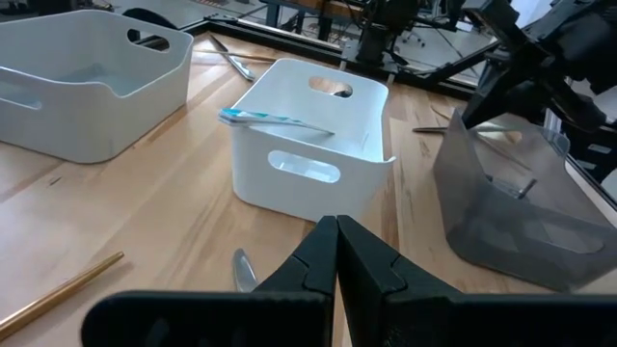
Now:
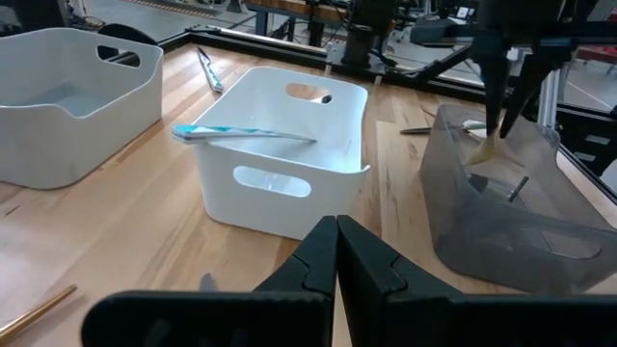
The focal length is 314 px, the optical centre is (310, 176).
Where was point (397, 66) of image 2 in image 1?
[408, 66]
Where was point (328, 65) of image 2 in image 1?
[343, 61]
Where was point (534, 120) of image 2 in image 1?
[542, 126]
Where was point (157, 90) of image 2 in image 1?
[186, 75]
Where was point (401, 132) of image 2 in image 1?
[413, 130]
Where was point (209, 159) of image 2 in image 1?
[247, 142]
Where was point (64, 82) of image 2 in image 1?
[94, 62]
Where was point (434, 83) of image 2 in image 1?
[444, 85]
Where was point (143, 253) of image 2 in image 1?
[179, 227]
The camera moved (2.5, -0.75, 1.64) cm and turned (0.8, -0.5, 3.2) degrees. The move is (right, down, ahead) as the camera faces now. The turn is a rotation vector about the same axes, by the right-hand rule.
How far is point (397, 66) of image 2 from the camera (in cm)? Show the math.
Match in image 1: (408, 66)
Lens distortion: small
Corrected for the turn = (408, 66) rotated by (-0.8, 0.5, -3.2) degrees = (404, 65)
Disparity in x = 404 − 397 = 7 px, too small to triangulate
Depth ≈ 70.3 cm
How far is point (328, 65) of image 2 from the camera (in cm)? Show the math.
Match in image 1: (343, 61)
Lens distortion: small
Corrected for the turn = (343, 61) rotated by (-0.8, 0.5, -3.2) degrees = (339, 64)
Disparity in x = 339 − 328 = 11 px
Pixels from centre = 339 − 310 = 29 px
Depth = (focal length × move right − pixels from centre × move ahead) / disparity = (314 × 2.5 − 29 × 1.64) / 11 = (785 − 47.56) / 11 = 737.44 / 11 = 67.0 cm
